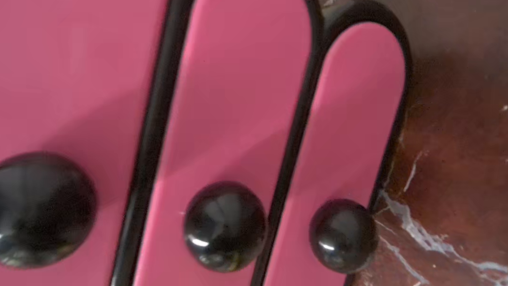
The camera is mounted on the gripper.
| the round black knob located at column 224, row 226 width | 3.0 cm |
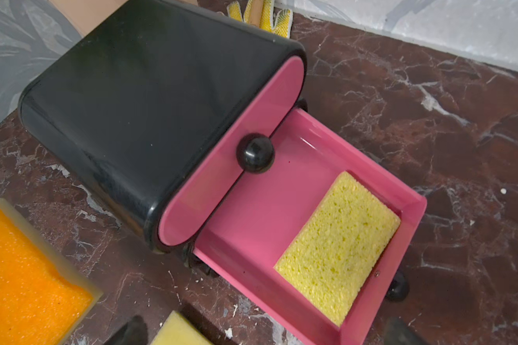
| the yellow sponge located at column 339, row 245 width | 7.6 cm |
